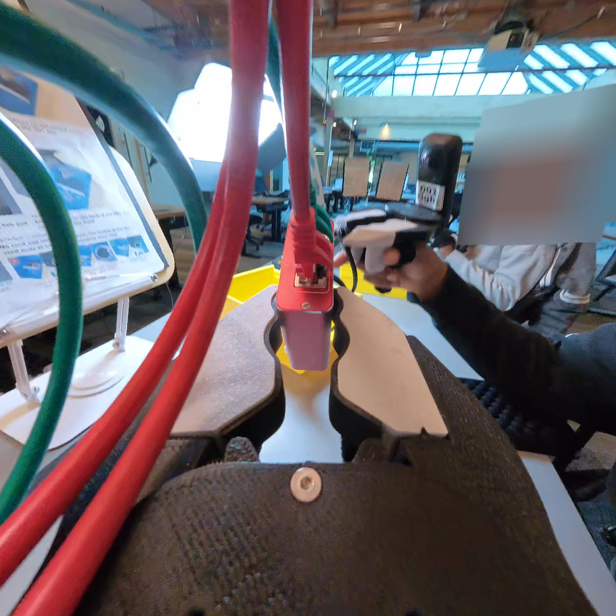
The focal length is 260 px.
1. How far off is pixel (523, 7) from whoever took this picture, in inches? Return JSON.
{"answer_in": 130}
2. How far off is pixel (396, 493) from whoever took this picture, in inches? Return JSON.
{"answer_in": 2}
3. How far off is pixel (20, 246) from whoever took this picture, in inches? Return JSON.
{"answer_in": 12}
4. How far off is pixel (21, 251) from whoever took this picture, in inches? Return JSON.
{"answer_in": 12}
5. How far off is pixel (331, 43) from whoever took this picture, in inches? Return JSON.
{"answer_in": 164}
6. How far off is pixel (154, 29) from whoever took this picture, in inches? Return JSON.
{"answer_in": 165}
